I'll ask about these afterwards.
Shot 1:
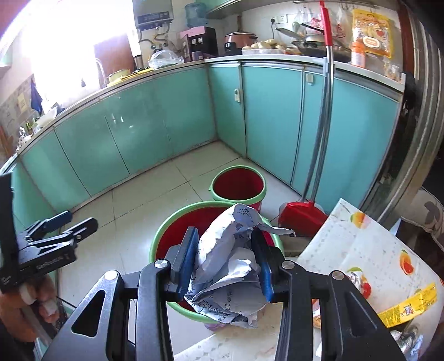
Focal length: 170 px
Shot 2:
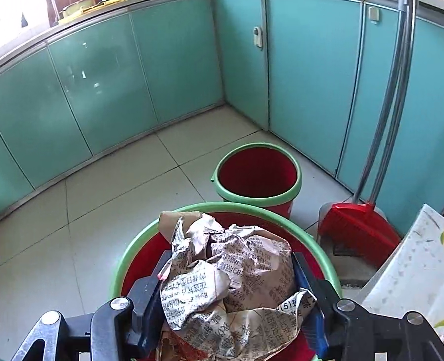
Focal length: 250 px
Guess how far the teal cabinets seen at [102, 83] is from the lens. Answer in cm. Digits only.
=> 101.1
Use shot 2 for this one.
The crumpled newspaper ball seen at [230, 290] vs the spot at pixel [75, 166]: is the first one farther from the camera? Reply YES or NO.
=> NO
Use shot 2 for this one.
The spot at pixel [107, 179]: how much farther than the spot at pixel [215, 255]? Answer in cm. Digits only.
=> 102.4
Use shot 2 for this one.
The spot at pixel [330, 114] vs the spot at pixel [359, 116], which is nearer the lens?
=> spot at pixel [359, 116]
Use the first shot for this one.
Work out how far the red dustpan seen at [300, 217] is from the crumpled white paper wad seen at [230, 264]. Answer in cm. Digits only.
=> 70.0
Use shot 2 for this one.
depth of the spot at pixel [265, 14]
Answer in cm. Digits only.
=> 78.6
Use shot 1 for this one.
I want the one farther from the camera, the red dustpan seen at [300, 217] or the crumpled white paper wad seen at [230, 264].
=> red dustpan
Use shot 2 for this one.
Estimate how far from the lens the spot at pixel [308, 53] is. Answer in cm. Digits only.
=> 72.1
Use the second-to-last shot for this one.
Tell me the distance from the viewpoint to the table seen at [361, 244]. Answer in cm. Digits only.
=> 26.1
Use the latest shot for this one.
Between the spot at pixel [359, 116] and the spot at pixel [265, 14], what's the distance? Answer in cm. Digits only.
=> 52.6
